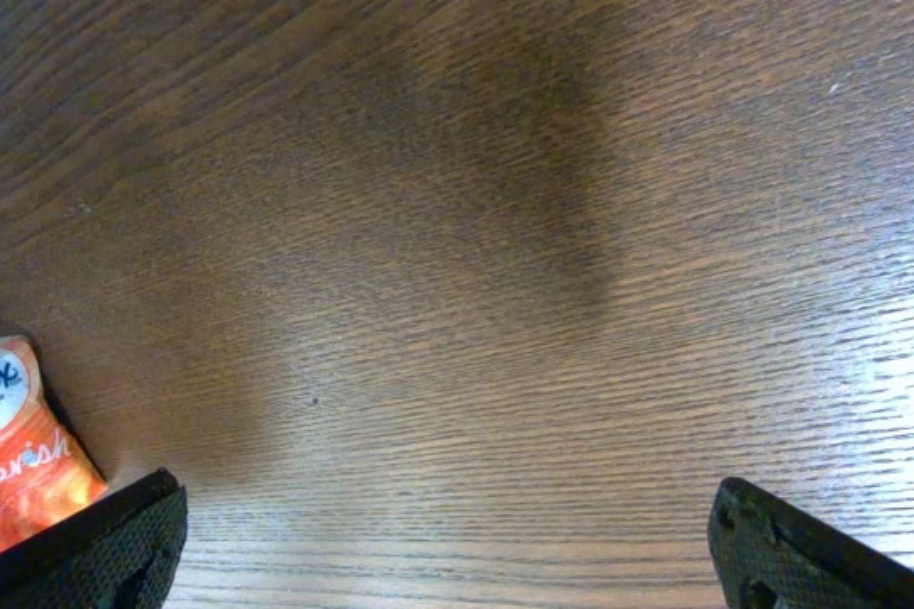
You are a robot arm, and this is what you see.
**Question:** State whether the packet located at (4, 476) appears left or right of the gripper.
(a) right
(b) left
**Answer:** (b) left

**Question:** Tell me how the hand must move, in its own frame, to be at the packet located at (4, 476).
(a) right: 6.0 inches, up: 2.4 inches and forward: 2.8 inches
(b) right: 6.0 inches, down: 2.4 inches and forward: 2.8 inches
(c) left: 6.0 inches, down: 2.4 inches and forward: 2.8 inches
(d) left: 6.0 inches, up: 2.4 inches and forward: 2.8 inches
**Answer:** (c) left: 6.0 inches, down: 2.4 inches and forward: 2.8 inches

